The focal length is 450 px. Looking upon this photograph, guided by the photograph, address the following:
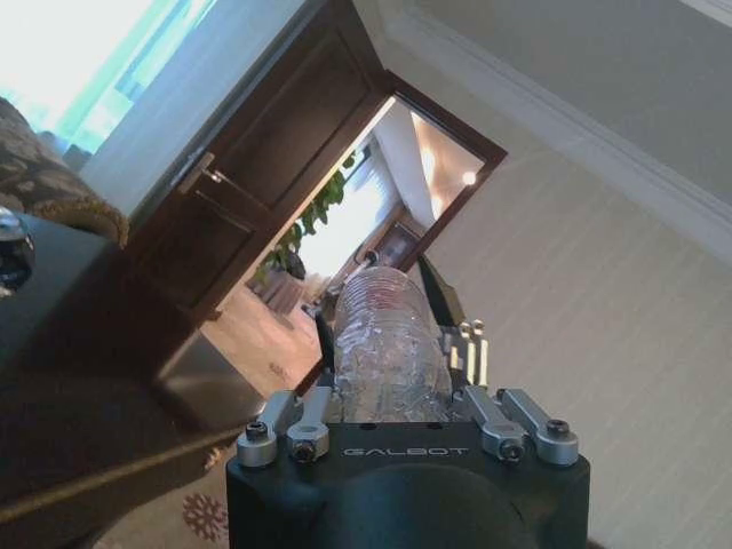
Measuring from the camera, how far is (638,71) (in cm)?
190.1

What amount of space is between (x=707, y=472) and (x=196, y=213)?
9.256 feet

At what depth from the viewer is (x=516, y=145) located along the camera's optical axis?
255.1cm

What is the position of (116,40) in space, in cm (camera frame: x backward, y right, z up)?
(-220.5, -123.6, 118.1)

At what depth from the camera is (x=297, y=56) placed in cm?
214.8

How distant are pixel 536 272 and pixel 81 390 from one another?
233.7 cm

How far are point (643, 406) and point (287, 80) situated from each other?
2.423 metres

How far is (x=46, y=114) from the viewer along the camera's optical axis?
2.192 m

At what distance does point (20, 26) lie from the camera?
188.5 centimetres

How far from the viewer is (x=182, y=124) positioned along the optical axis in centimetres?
213.2

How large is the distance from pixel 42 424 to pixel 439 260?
2339 mm

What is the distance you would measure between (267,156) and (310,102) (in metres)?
0.362

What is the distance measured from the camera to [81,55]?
2.130 metres

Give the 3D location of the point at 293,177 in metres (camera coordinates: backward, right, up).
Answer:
(-2.552, -0.415, 0.578)

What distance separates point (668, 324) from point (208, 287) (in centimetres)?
248.3

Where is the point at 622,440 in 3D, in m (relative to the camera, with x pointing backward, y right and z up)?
(-2.292, 1.316, -0.828)

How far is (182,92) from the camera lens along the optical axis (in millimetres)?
2141

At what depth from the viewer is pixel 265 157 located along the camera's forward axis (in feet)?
7.736
